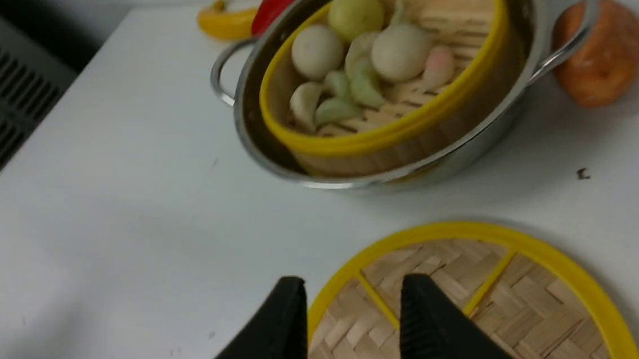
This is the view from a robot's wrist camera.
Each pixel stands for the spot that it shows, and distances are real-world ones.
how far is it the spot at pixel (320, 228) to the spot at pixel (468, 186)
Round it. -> Approximately 13 cm
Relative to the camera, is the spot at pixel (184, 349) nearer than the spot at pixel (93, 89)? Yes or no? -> Yes
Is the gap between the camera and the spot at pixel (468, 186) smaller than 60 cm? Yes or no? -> Yes
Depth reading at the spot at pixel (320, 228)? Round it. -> Approximately 43 cm
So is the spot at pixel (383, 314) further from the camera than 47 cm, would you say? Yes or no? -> No
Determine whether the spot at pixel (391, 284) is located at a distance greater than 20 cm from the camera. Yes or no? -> Yes
